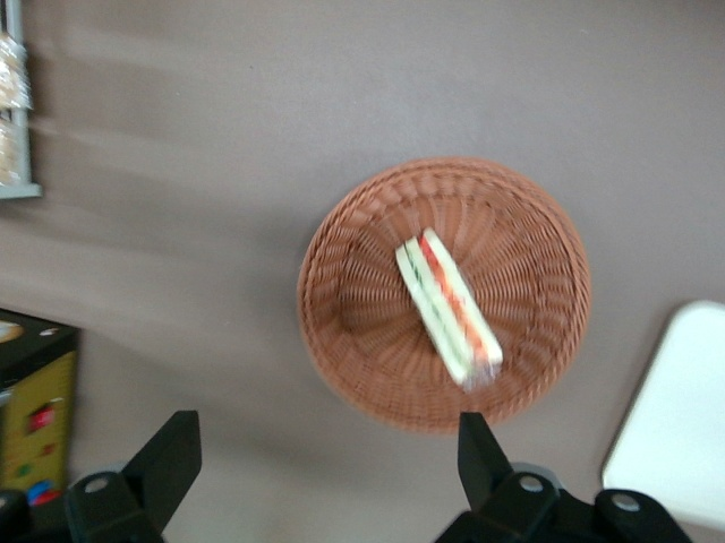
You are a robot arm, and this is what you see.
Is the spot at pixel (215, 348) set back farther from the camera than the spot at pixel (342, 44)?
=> yes
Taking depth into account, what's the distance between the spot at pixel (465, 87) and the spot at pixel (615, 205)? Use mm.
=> It's about 205 millimeters.
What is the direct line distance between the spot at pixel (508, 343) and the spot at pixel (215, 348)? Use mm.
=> That's roughly 340 millimeters.
